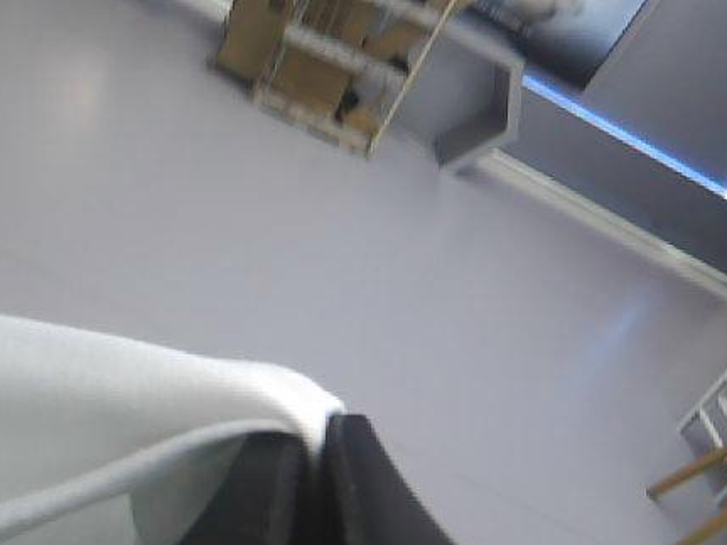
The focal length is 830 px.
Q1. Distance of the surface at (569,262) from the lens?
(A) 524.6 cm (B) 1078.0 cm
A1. A

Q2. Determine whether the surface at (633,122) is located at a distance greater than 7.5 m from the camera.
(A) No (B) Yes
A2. A

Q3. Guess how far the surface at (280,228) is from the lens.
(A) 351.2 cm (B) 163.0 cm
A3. A

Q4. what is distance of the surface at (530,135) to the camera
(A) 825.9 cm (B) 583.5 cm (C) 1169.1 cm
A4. B

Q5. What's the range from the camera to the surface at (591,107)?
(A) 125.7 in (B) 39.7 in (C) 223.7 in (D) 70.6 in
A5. C

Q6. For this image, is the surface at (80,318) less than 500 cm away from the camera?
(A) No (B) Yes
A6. B

